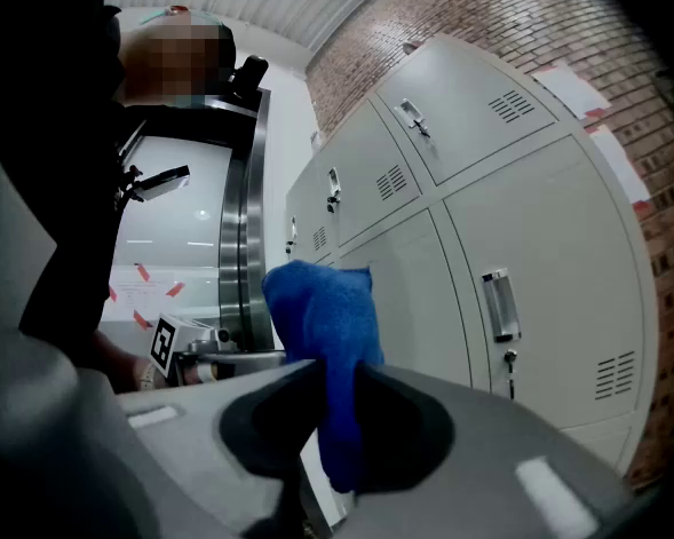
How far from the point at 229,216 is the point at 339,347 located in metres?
1.014

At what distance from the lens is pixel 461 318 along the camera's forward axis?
0.238 meters

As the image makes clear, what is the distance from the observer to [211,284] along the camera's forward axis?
711 millimetres

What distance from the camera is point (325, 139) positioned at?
24.18 inches

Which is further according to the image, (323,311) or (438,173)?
(438,173)

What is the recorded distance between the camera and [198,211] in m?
0.792

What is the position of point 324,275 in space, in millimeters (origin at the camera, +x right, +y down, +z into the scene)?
(-9, 4, 117)

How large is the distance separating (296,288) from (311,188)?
0.623 metres

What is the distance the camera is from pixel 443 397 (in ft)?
0.180

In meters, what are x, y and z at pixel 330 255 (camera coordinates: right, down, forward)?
(-0.021, -0.041, 0.516)

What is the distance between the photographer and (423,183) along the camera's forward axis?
0.301m

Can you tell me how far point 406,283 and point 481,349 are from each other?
0.573ft

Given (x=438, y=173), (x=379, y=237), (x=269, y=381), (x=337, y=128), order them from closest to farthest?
(x=269, y=381), (x=438, y=173), (x=379, y=237), (x=337, y=128)

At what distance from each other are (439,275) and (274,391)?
11.73 inches

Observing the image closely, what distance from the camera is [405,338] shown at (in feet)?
1.021

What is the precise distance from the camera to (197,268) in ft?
2.308

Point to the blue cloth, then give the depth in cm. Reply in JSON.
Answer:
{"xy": [323, 317], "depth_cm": 10.6}

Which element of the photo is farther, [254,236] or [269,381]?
[254,236]
